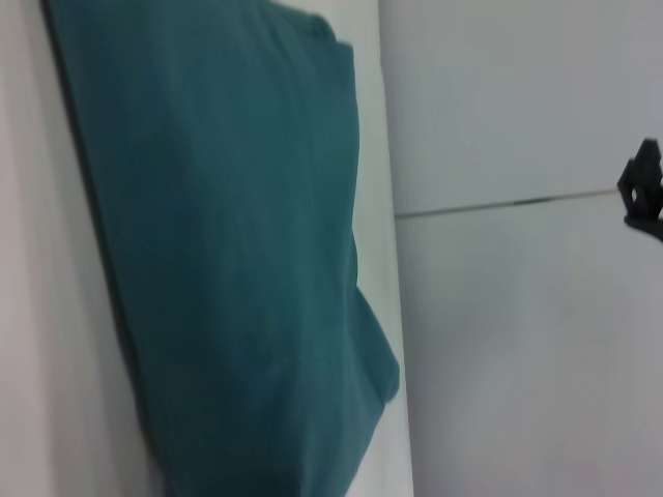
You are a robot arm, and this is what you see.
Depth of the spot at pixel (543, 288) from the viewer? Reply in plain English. 800 millimetres from the camera.
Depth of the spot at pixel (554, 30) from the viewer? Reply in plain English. 830 millimetres from the camera.
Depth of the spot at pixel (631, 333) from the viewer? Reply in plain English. 765 millimetres from the camera.
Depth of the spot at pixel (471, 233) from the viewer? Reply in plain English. 832 millimetres from the camera.
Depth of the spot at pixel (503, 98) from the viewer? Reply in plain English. 839 millimetres from the camera.
